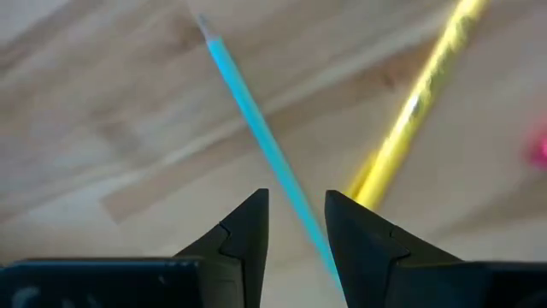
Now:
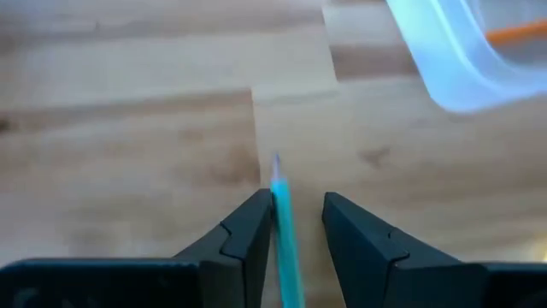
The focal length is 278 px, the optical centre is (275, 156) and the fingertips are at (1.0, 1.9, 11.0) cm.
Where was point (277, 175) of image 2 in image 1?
[209, 38]
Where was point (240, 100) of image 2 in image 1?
out of view
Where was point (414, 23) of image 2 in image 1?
out of view
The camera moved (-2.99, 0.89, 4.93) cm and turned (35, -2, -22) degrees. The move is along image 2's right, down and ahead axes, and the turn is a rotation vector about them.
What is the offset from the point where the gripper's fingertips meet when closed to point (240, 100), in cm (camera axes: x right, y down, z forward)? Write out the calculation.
Same point in image 1: out of view, so can't triangulate
Estimated depth ≈ 10.6 cm
Right of the camera = (x - centre x) × depth / focal length = (240 - 275) × 10.6 / 278 = -1.3 cm
Down from the camera = (y - centre y) × depth / focal length = (100 - 156) × 10.6 / 278 = -2.1 cm
From the fingertips = (right, down, depth) - fingertips = (-1.3, -2.1, 10.6) - (1.0, 1.9, 11.0) = (-2.3, -4.0, -0.4) cm
Between the fingers? no
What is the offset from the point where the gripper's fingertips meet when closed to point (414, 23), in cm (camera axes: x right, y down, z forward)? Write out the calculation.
Same point in image 1: out of view, so can't triangulate
Estimated depth ≈ 11.5 cm
Right of the camera = (x - centre x) × depth / focal length = (414 - 275) × 11.5 / 278 = 5.8 cm
Down from the camera = (y - centre y) × depth / focal length = (23 - 156) × 11.5 / 278 = -5.5 cm
From the fingertips = (right, down, depth) - fingertips = (5.8, -5.5, 11.5) - (1.0, 1.9, 11.0) = (4.8, -7.4, 0.5) cm
Between the fingers? no
